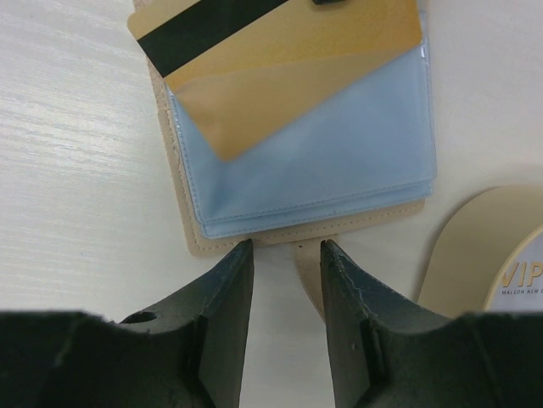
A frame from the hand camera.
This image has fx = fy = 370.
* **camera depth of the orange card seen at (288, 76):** 125 millimeters
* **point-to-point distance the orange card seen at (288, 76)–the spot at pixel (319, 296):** 97 millimeters
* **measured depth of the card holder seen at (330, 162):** 138 millimeters
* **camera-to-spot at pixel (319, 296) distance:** 168 millimeters
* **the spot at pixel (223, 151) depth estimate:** 130 millimeters
